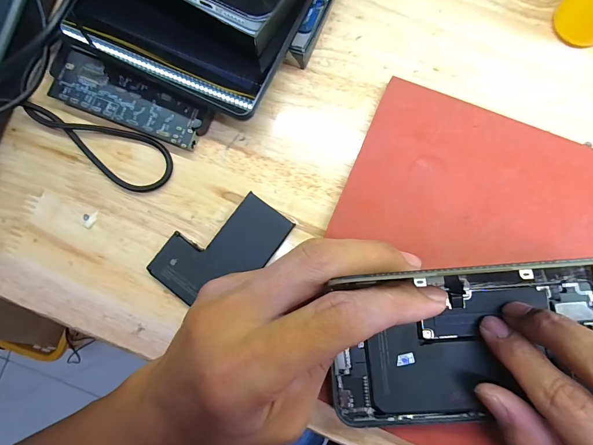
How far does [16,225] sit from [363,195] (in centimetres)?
22.1

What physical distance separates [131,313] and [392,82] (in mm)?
212

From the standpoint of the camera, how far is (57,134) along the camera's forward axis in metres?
0.21

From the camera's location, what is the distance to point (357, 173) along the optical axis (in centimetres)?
19.5

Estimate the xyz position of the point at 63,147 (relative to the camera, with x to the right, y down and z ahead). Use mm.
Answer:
(-151, -49, 212)

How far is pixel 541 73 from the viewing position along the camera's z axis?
0.680ft

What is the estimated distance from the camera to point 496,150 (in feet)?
0.63

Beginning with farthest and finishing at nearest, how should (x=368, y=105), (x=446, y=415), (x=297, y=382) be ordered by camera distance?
(x=368, y=105) → (x=446, y=415) → (x=297, y=382)

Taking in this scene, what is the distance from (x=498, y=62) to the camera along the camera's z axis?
20.9 cm

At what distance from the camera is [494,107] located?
0.20m

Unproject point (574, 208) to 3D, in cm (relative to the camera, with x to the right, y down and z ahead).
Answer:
(16.0, -0.8, 18.8)

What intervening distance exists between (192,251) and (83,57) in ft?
0.47

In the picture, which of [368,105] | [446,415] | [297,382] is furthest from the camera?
[368,105]

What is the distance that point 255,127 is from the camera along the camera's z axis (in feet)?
0.69

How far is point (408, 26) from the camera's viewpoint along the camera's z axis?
212mm

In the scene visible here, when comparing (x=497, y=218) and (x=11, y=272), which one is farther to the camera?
(x=11, y=272)

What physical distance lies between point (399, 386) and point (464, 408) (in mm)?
35

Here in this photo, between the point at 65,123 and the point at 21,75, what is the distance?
35 millimetres

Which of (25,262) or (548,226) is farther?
(25,262)

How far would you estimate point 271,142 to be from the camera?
208 millimetres

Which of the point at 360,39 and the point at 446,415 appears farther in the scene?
the point at 360,39

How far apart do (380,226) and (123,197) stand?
16.0cm

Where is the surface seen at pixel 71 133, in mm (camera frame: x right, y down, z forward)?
(-146, -58, 213)
